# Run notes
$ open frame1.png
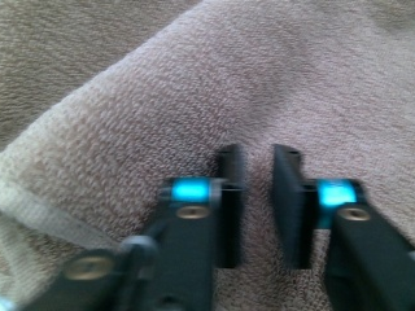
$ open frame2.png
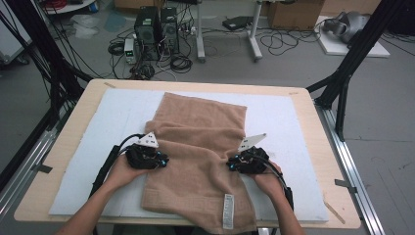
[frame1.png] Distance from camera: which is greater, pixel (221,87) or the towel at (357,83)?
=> the towel at (357,83)
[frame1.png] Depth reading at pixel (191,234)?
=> 2.5 inches
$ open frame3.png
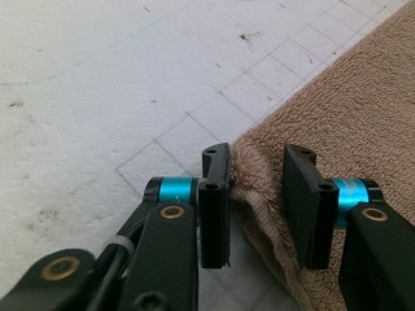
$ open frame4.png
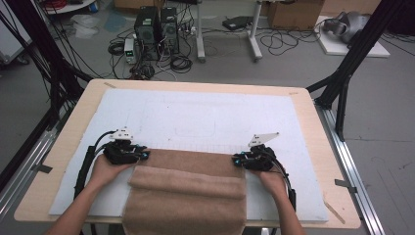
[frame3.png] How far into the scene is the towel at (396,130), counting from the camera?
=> 5.3 inches
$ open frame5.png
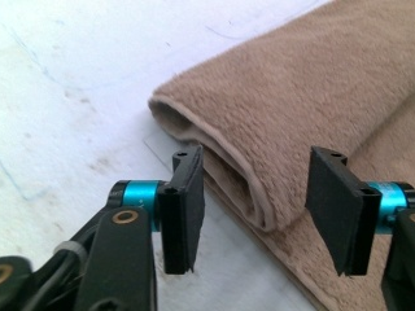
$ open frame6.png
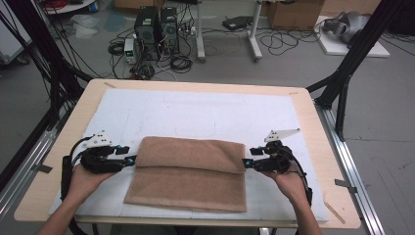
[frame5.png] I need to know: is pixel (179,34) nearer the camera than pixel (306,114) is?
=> no
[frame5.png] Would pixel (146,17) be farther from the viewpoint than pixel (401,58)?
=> yes
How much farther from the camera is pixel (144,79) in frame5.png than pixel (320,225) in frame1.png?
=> 5.3 inches
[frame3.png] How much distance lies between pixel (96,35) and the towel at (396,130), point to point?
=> 6.3 inches
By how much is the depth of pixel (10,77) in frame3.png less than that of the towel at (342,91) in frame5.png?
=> 1.8 inches
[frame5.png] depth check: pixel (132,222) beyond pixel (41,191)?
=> no
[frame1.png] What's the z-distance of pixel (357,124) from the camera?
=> 5.2 inches
